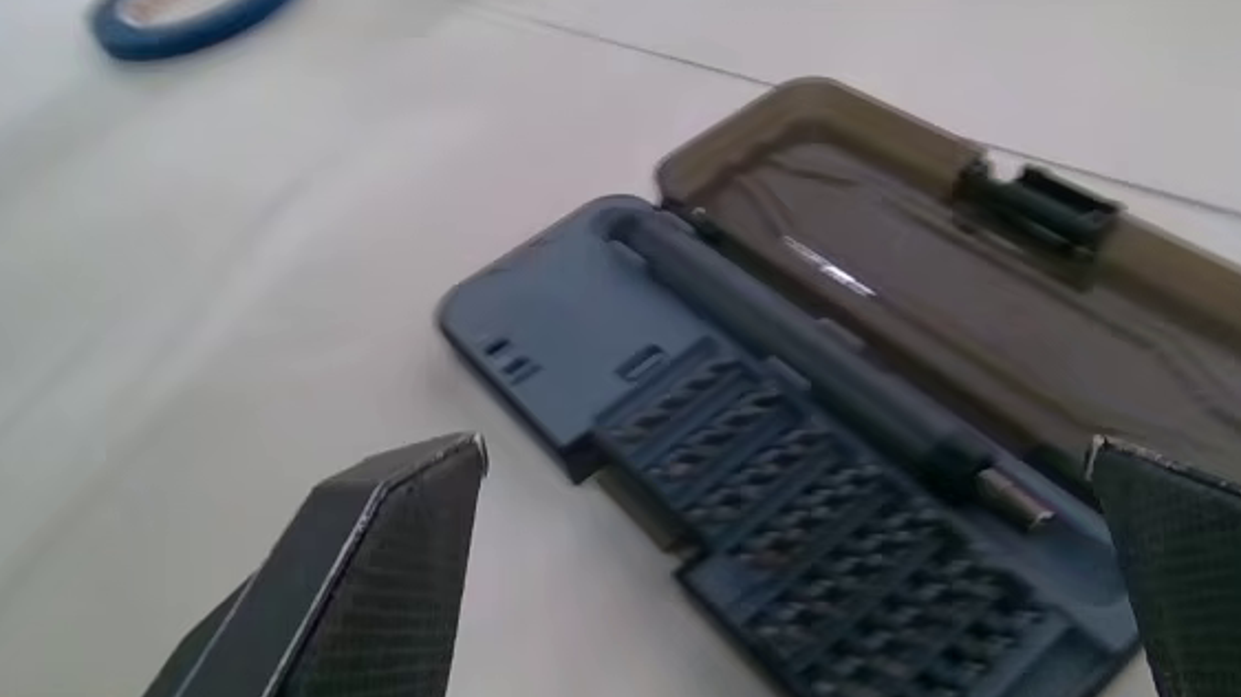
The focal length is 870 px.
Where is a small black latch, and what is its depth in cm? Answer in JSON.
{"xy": [1045, 210], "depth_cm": 26.1}
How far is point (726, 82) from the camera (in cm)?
36.9
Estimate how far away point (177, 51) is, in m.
0.47
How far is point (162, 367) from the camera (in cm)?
30.7
